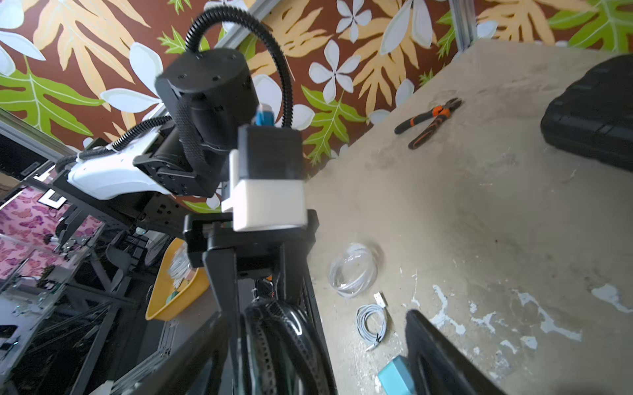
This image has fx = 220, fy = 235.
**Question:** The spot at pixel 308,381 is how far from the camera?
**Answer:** It's about 0.11m away.

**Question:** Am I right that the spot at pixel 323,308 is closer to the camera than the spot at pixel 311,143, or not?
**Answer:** Yes

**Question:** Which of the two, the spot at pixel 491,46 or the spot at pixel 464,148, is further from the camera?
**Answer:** Farther: the spot at pixel 491,46

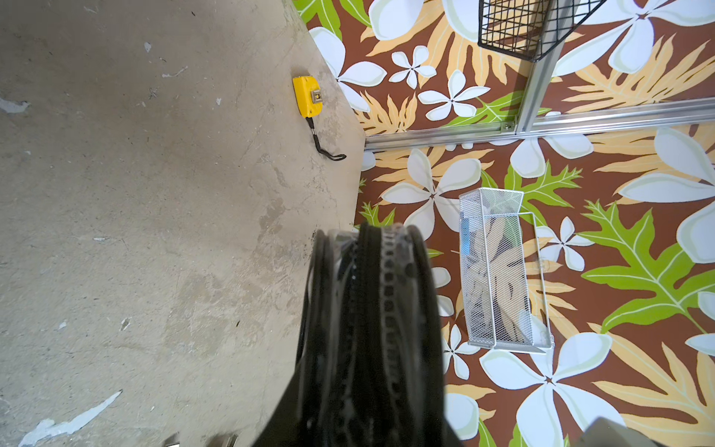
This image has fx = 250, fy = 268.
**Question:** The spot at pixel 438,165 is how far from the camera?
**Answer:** It's about 0.68m away.

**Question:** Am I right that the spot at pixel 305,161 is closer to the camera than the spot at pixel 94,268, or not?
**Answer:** No

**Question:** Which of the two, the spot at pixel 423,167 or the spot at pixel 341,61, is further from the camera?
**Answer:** Farther: the spot at pixel 423,167

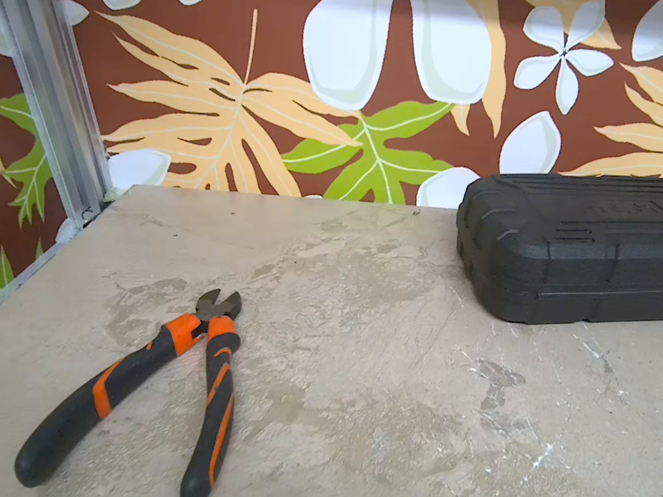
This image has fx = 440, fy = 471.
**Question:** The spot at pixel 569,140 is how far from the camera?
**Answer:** It's about 0.46m away.

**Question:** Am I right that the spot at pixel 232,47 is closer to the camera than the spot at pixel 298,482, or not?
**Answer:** No

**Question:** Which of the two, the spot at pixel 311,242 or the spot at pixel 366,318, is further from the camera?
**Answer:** Farther: the spot at pixel 311,242

